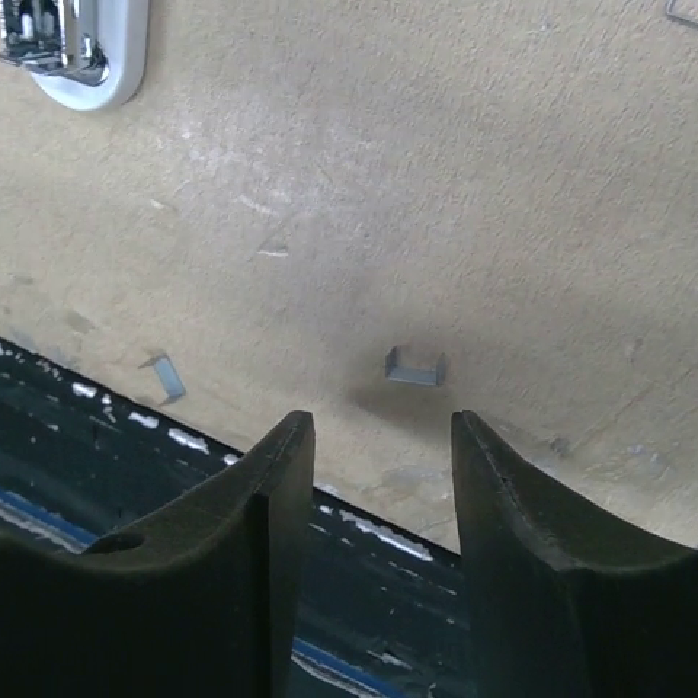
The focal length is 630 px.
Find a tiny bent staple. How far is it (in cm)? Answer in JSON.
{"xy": [165, 370], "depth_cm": 17.9}
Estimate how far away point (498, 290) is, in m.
0.140
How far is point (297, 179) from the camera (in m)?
0.142
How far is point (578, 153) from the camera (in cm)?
12.3
